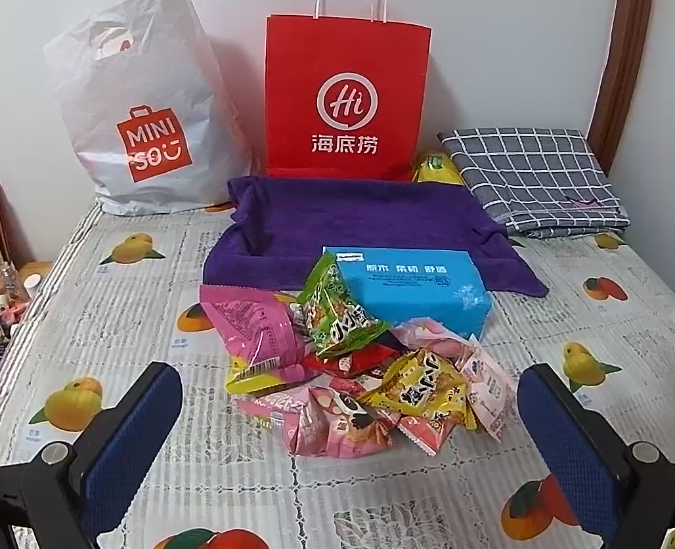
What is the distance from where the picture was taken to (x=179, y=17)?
1.260ft

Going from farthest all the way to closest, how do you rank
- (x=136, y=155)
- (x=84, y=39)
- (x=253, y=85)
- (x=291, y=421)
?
(x=253, y=85), (x=136, y=155), (x=84, y=39), (x=291, y=421)

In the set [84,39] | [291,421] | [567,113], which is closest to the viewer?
[291,421]

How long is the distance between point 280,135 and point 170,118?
16.0 cm

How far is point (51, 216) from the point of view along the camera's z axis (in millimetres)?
662

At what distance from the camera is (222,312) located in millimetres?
336

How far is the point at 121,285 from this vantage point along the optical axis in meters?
0.42

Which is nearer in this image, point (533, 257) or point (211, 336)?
point (211, 336)

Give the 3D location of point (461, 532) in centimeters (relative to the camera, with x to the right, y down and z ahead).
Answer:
(8.6, 18.4, 23.5)

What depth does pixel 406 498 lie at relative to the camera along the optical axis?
0.846ft

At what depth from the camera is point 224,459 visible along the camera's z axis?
0.893 ft

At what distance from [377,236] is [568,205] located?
0.35 meters

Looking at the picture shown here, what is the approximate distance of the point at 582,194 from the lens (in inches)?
25.01

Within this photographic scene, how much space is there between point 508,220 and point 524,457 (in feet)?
1.18

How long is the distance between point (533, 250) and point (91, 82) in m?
0.65

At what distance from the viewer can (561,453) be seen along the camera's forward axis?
8.0cm

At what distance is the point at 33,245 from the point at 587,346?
99.8 cm

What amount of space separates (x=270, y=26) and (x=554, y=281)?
50.1 centimetres

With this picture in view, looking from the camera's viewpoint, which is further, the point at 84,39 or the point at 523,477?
the point at 84,39

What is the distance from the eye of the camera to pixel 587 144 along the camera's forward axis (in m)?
0.69

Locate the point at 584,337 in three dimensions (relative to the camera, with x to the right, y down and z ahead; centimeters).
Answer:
(28.2, 7.6, 39.9)

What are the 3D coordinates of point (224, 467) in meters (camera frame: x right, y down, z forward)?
(-0.084, 0.144, 0.267)
